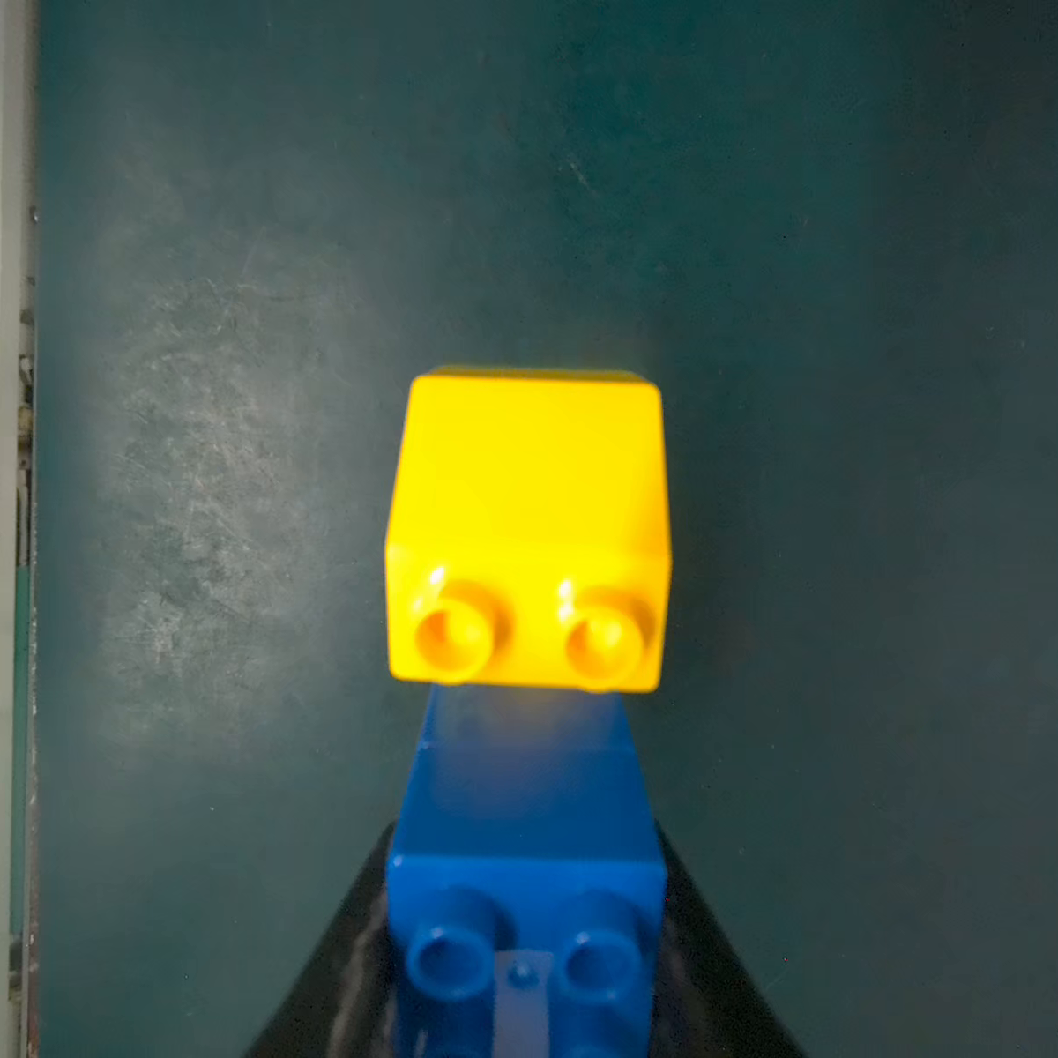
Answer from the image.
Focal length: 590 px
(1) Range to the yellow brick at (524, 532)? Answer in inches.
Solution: 3.1 inches.
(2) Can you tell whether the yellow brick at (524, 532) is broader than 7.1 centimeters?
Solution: No
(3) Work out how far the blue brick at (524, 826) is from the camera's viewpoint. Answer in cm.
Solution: About 7.4 centimeters.
